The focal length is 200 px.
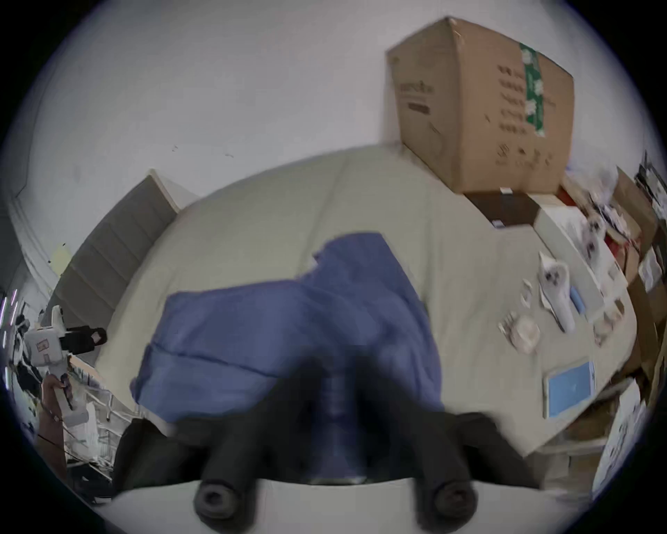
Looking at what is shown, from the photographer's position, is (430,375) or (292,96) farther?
(292,96)

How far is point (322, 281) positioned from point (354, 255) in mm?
75

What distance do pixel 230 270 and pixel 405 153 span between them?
31.44 inches

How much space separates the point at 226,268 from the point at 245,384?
31.2 cm

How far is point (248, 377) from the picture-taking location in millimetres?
267

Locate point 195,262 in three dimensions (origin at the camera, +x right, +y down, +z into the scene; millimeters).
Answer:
(-450, -15, 540)

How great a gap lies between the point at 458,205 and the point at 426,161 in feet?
0.993

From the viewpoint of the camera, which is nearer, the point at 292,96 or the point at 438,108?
the point at 438,108

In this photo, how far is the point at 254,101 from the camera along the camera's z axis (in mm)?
693

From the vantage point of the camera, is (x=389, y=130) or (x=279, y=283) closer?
(x=279, y=283)

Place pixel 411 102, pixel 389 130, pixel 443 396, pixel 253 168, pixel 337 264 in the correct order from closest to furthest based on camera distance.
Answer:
pixel 443 396
pixel 337 264
pixel 411 102
pixel 389 130
pixel 253 168

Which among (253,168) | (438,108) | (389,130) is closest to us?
(438,108)

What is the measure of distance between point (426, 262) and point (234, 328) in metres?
0.381

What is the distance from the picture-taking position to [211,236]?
0.623 metres

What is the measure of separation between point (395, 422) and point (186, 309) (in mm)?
525

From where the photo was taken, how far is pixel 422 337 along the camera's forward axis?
24.5 cm

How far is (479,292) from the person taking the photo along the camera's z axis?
27.5cm

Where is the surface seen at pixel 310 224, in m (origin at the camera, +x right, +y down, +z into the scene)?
(-0.060, -0.112, 0.503)

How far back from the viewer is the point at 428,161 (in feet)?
1.966

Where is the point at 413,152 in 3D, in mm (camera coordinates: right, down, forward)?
(347, -499, 720)

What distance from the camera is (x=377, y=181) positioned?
1.905 ft

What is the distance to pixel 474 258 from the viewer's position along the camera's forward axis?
31.9 centimetres

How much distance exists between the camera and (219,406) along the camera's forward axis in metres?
0.234
